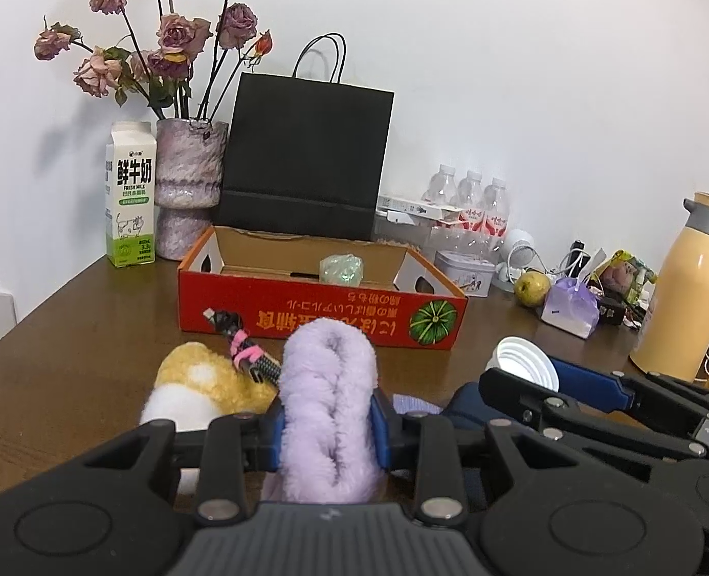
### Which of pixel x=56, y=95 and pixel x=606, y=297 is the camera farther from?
pixel x=606, y=297

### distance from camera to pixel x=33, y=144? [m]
approx. 0.553 m

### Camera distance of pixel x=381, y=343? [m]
approx. 0.434 m

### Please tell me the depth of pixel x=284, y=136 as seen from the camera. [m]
approx. 0.565 m

